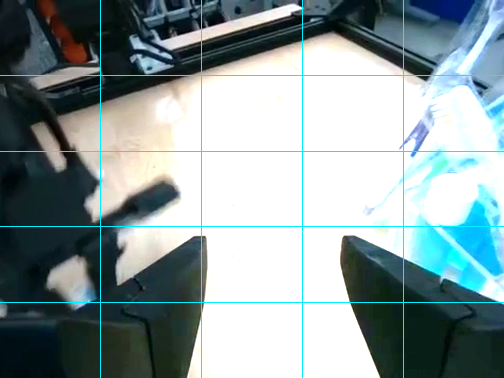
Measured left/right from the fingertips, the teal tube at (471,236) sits 11.5cm to the right.
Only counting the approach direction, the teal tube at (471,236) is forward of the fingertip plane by 6.7cm.
